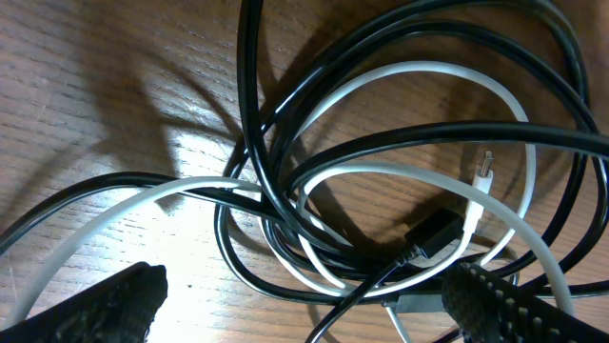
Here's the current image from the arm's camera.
Relative to the camera, pixel [2, 81] sits at a depth of 0.076 meters.
Comparing pixel [91, 292] with pixel [480, 68], the object at greater depth is pixel [480, 68].
By my estimate, pixel [97, 204] is 0.100 meters from the camera.
